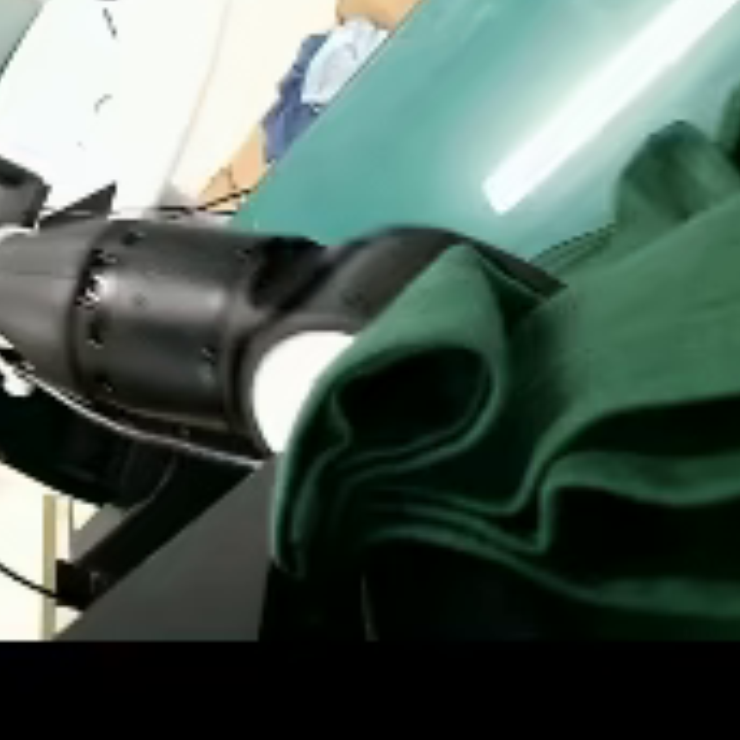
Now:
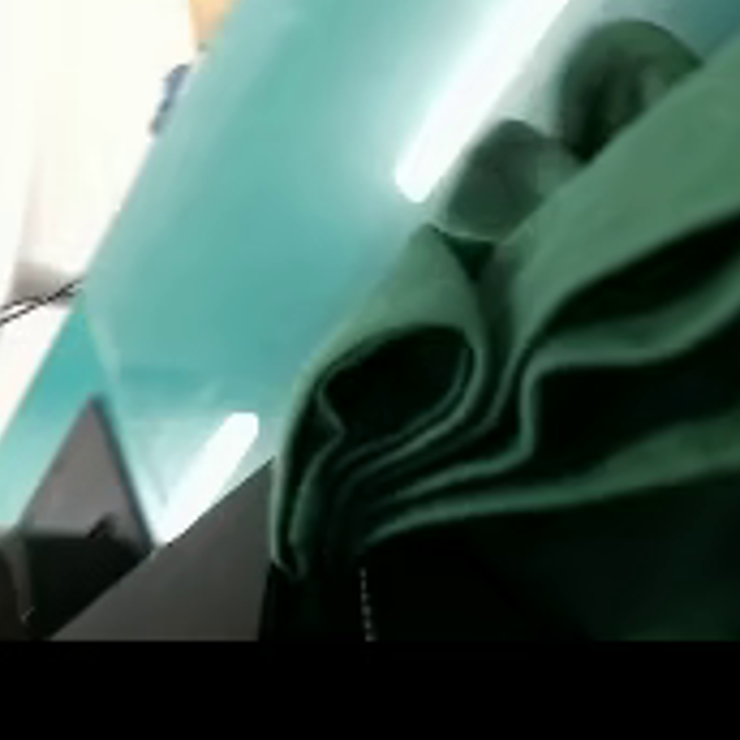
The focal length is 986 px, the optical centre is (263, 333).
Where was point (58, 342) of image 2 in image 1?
hidden
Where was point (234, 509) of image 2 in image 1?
on the gripper
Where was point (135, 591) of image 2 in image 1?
on the gripper
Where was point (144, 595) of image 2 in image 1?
on the gripper
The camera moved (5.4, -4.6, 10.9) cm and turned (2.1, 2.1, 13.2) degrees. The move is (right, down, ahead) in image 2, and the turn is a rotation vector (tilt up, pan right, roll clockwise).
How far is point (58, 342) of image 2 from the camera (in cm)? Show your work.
In image 1: hidden, so can't triangulate
Depth by eye ≈ 63.6 cm
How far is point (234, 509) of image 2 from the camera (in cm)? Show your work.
In image 1: it moves with the camera, so can't triangulate
Depth by eye ≈ 14.1 cm
